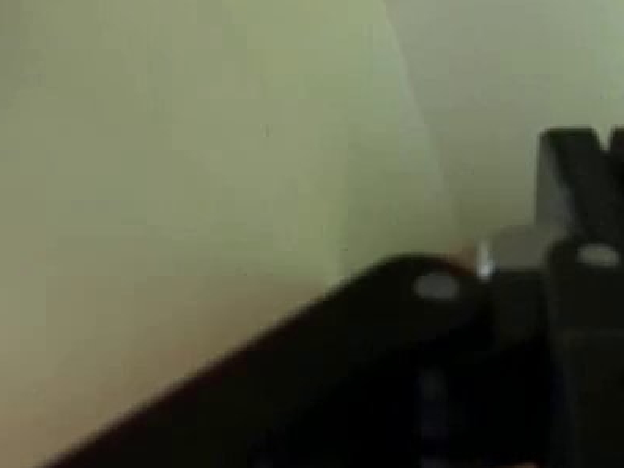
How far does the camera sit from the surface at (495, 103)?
31 in
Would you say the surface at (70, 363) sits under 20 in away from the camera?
yes
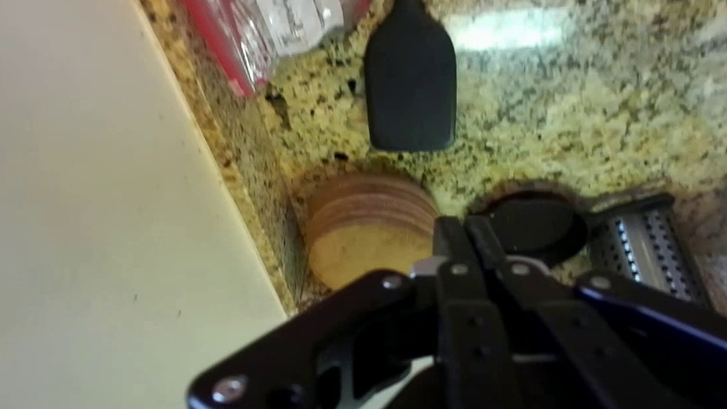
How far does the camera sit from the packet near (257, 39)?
16 in
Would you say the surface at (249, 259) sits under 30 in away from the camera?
yes
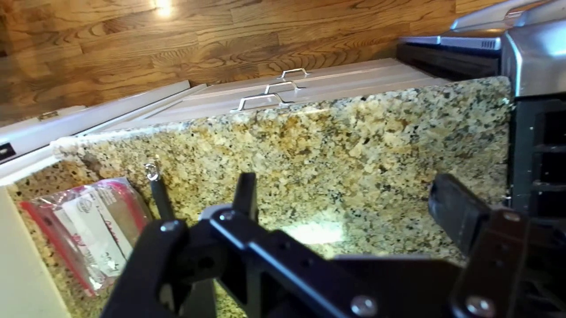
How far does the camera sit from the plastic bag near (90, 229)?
22 in
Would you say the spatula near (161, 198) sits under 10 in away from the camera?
no
